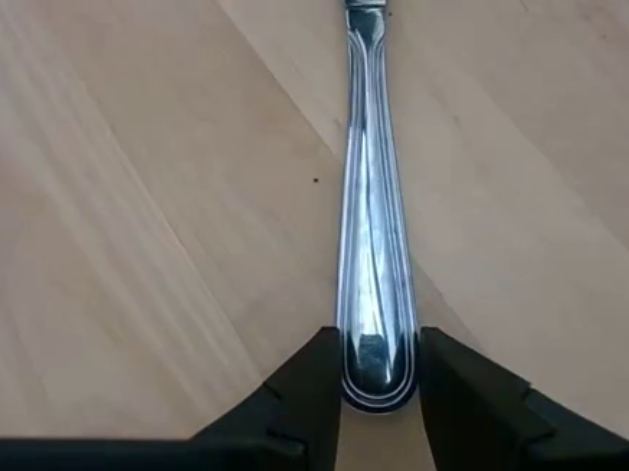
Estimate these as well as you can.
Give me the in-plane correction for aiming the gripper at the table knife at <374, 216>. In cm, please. left by 0.1, up by 2.6
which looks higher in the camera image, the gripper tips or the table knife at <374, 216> the table knife at <374, 216>
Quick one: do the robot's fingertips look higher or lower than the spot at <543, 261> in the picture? lower
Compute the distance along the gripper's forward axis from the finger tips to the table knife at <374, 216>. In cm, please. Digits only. 1.4
